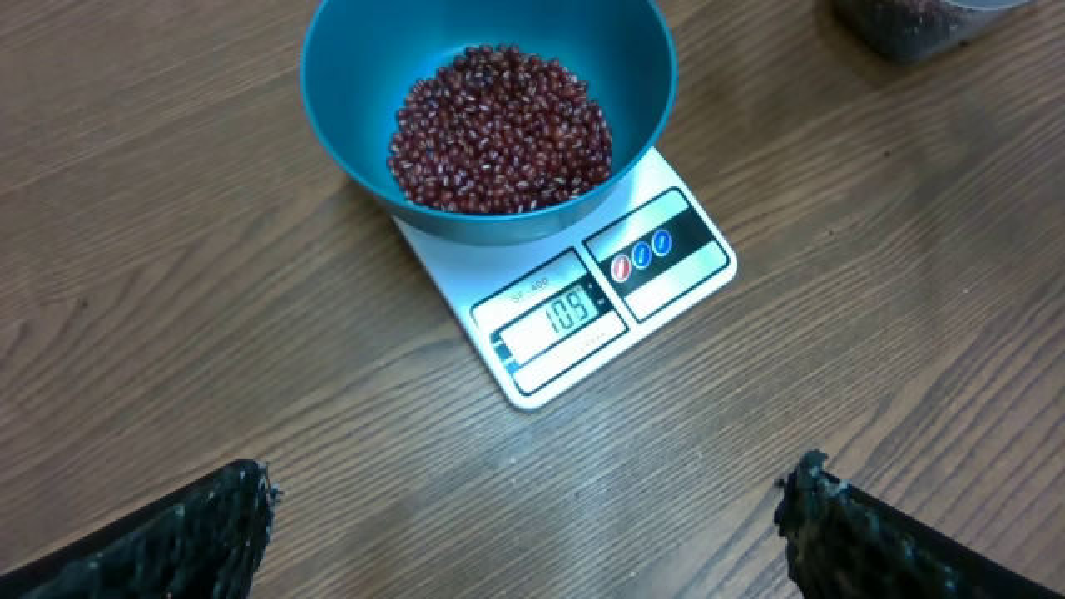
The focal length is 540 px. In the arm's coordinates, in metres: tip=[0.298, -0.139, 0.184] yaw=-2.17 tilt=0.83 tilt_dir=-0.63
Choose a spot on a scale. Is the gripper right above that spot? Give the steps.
Scale: at (583, 308)
Spot straight below the gripper: (521, 504)
Gap right in the picture ≈ 0.032 m
Gap up in the picture ≈ 0.099 m
Picture right, in the arm's axes = (cos(yaw), sin(yaw)) = (cos(-2.17), sin(-2.17)) = (-0.564, -0.826)
Picture up, in the arm's axes = (-sin(yaw), cos(yaw)) = (0.826, -0.564)
Move = gap right × picture right + gap up × picture up = 0.032 × (-0.564, -0.826) + 0.099 × (0.826, -0.564) = (0.064, -0.082) m
Target = tip + move = (0.298, -0.139) + (0.064, -0.082) = (0.362, -0.221) m
Length of the move = √(0.064² + (-0.082)²) = 0.104 m
Lined up (within 0.02 m)? 0.104 ≥ 0.02, so no
